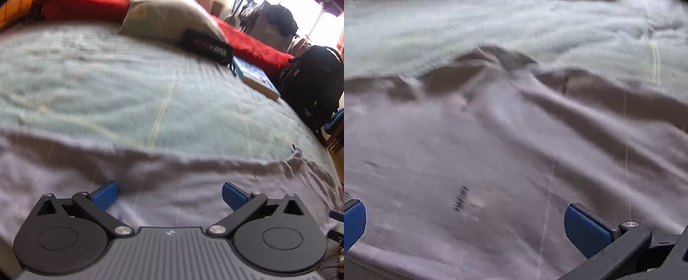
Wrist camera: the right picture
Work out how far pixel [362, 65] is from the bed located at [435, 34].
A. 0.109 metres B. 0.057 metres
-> A
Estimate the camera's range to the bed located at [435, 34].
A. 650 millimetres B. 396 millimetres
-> B
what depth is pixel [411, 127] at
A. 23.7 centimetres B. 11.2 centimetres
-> A
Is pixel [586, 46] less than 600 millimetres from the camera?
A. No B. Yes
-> B
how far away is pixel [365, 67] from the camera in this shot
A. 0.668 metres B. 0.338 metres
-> B
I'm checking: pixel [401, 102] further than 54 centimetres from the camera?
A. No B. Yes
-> A
